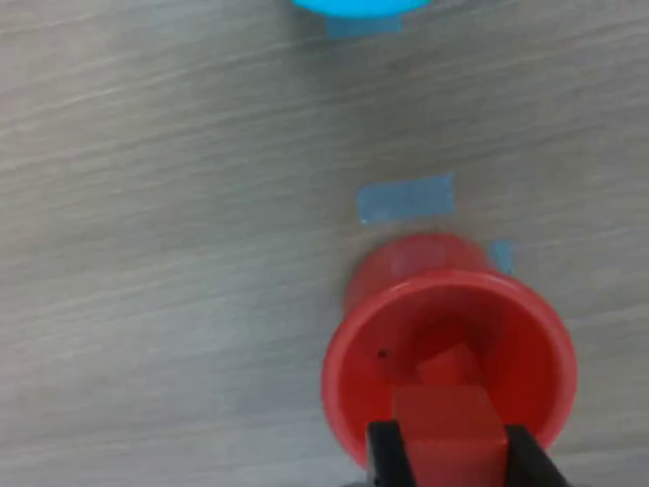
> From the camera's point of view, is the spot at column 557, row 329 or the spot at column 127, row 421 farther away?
spot at column 127, row 421
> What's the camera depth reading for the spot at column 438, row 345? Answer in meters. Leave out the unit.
0.282
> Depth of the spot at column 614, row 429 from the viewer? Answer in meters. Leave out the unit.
0.324
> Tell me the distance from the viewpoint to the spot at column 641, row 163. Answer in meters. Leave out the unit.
0.279
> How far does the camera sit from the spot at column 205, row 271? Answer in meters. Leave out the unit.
0.301
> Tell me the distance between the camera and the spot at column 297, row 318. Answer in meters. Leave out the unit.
0.308
